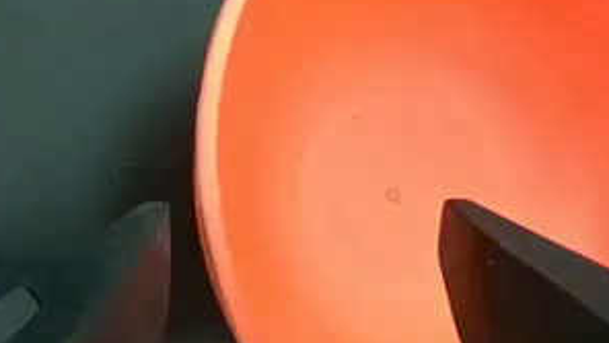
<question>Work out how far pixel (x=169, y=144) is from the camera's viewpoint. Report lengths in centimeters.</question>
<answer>About 17.9 cm</answer>
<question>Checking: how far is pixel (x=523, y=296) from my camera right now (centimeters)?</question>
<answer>About 8.5 cm</answer>
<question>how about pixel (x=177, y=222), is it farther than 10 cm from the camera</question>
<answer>Yes</answer>
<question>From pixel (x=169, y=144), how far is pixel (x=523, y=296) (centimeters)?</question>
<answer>About 11.6 cm</answer>
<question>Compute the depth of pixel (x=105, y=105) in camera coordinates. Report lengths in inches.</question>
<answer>About 6.9 in</answer>
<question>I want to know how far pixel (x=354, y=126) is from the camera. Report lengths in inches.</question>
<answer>About 7.2 in</answer>
